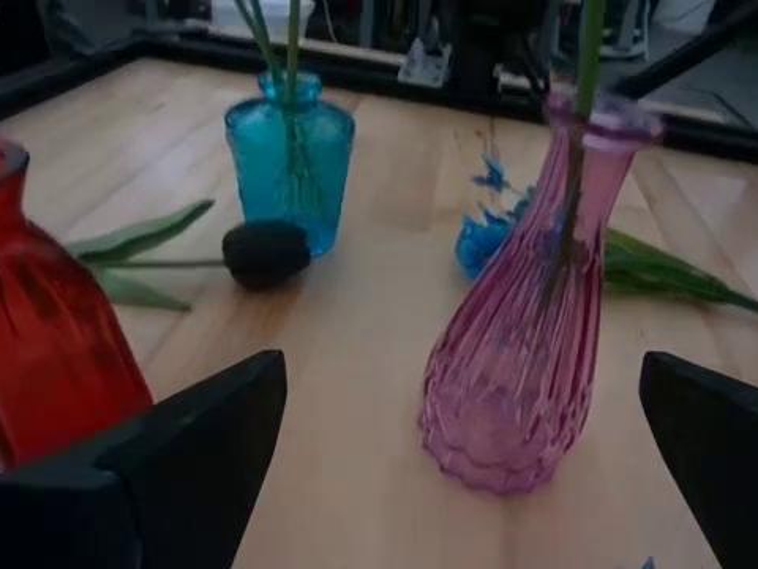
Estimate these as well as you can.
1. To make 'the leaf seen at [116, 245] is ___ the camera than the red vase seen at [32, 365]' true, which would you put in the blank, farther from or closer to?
farther from
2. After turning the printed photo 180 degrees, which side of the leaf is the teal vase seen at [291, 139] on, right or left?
left
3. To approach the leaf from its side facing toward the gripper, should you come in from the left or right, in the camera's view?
right
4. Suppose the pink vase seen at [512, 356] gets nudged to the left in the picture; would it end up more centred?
yes
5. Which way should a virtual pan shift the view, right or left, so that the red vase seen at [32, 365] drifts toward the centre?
left
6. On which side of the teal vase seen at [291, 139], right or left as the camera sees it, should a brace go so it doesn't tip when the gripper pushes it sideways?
left
